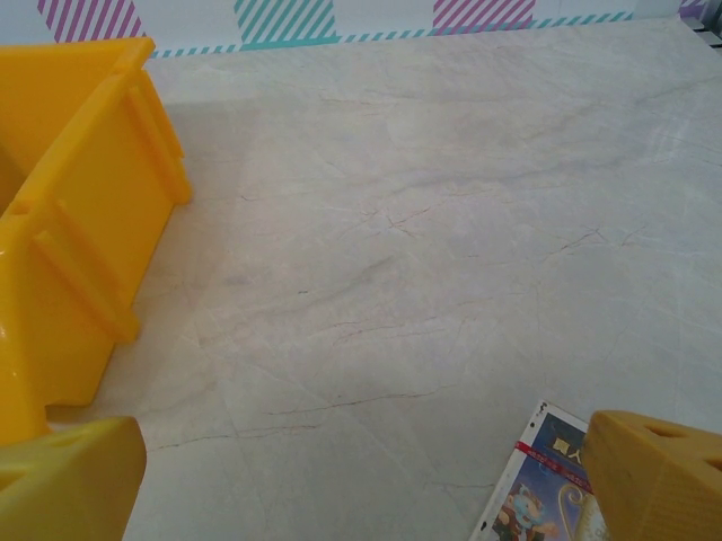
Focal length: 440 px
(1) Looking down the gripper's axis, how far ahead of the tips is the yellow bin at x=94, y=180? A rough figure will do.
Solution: 10 cm
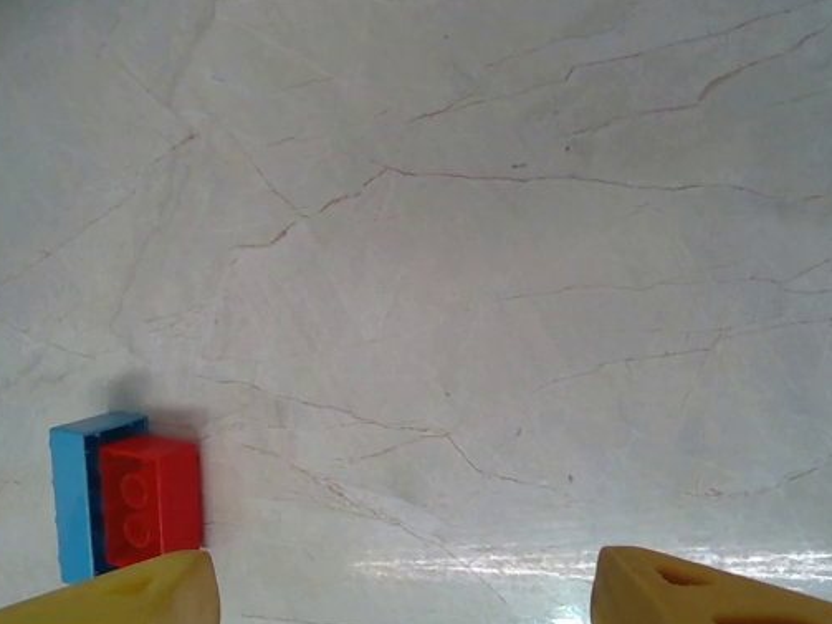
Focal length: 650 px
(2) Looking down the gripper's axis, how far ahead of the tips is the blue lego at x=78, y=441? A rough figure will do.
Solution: 13 cm
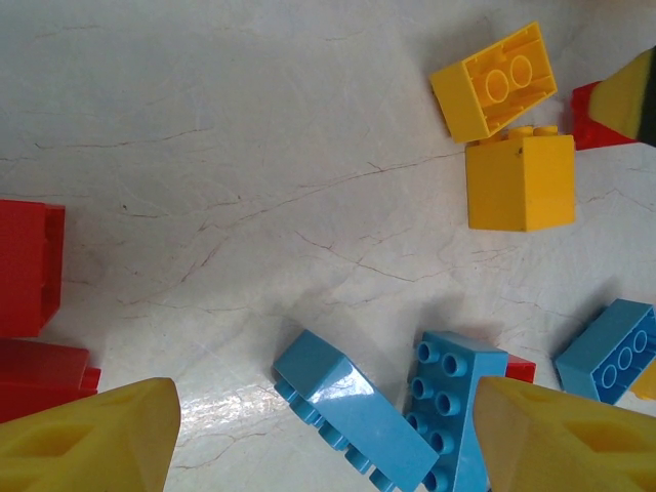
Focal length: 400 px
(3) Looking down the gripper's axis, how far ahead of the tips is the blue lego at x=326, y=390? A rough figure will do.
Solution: 3 cm
